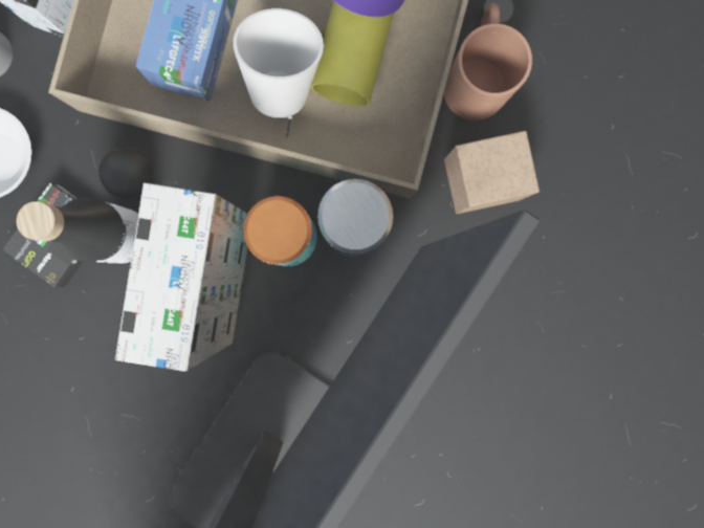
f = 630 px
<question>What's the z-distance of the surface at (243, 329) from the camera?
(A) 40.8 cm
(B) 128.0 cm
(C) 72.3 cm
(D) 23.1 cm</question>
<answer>C</answer>
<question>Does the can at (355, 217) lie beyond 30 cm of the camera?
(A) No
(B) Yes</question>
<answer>B</answer>
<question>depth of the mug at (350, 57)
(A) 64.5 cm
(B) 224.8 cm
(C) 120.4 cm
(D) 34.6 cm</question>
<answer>A</answer>
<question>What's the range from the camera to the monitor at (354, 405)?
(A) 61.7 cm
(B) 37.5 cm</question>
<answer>B</answer>
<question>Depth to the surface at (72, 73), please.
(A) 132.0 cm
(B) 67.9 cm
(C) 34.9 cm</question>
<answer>B</answer>
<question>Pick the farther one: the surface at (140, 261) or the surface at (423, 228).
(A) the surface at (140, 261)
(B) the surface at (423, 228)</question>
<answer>B</answer>
